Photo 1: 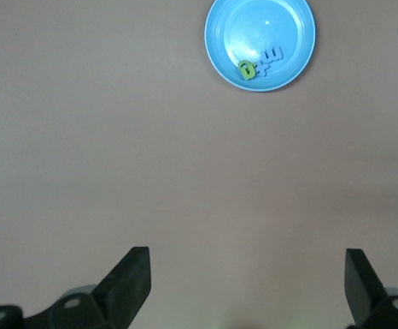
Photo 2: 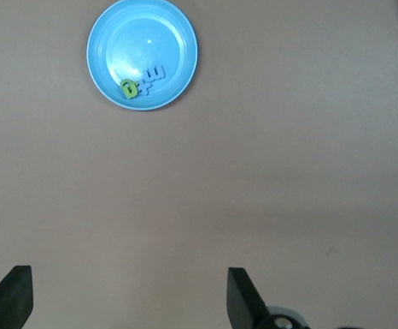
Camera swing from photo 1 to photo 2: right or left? right
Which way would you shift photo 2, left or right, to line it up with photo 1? right
